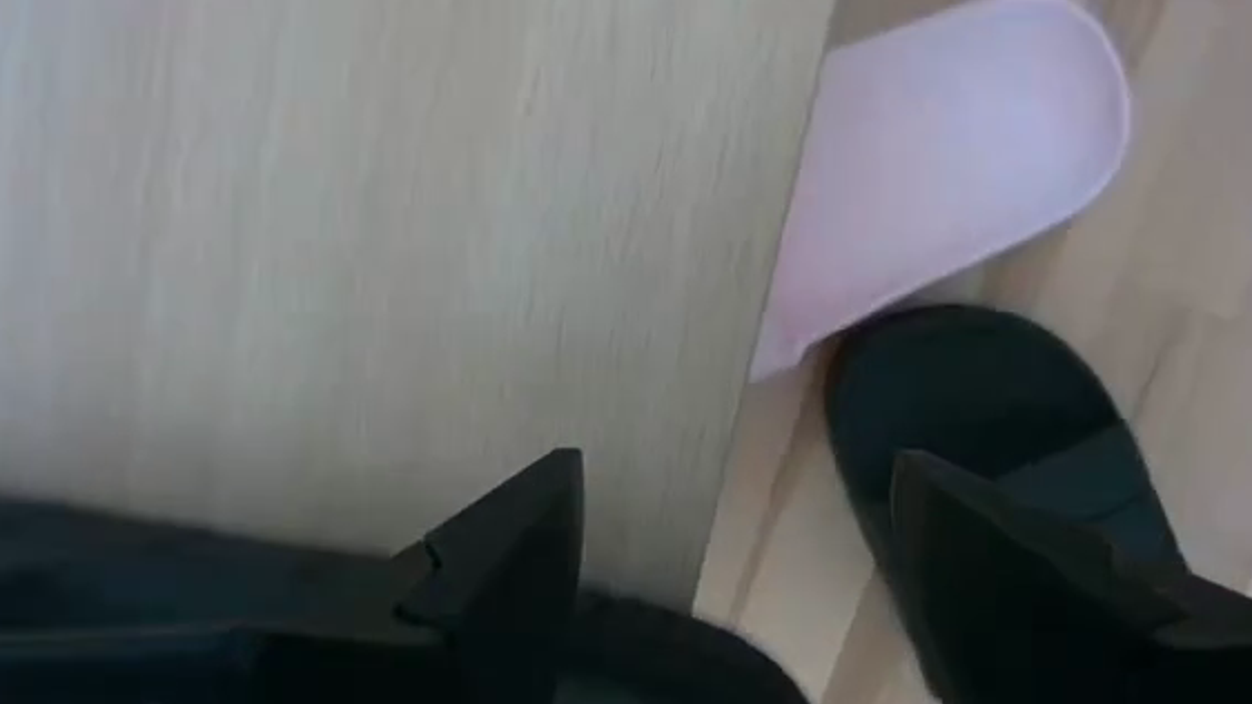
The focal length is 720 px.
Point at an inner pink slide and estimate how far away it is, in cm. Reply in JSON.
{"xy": [970, 123], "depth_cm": 23.4}
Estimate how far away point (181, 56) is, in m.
0.119
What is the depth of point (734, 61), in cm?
11.8
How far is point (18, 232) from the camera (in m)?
0.123
